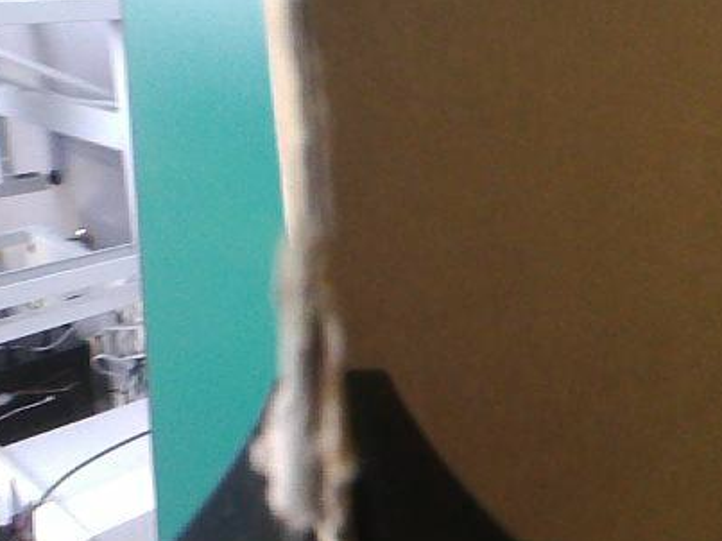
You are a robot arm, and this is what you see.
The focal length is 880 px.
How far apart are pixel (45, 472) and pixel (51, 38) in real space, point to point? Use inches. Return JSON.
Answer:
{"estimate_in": 62.3}
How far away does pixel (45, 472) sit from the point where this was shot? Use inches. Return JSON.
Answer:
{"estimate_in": 55.9}
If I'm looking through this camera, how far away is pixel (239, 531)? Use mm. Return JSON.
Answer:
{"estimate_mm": 81}
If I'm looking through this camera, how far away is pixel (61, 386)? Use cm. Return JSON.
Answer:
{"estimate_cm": 247.5}
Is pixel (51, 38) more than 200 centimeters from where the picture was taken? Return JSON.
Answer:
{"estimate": true}
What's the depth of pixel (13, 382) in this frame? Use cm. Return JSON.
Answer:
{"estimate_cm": 237.9}
